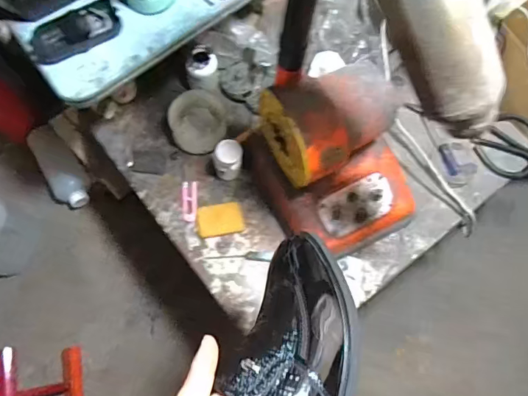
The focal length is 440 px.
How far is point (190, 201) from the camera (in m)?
0.712
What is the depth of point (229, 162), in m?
0.670
